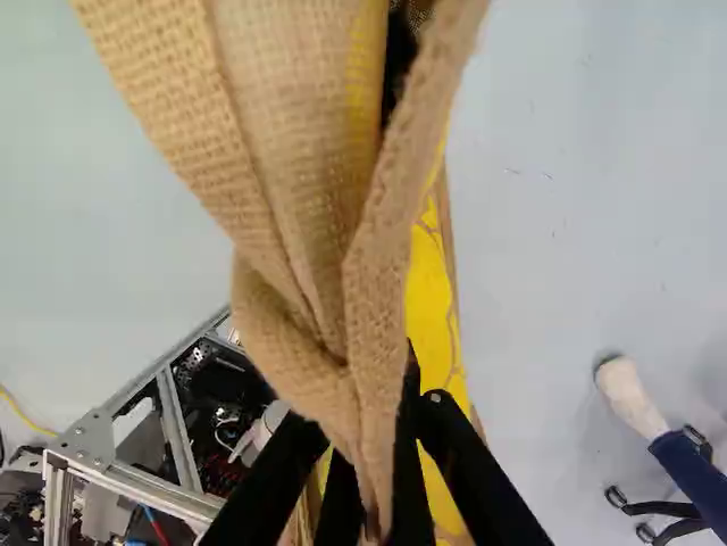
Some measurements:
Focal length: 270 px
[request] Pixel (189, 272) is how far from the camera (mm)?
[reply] Roughly 796 mm.
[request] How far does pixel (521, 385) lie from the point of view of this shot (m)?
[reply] Roughly 0.910 m.
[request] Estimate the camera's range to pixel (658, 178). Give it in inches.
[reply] Roughly 26.5 in.
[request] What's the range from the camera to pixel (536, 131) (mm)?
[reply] Roughly 646 mm.
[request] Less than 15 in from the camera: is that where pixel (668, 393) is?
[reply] Nope.
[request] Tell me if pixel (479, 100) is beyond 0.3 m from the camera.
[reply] Yep.
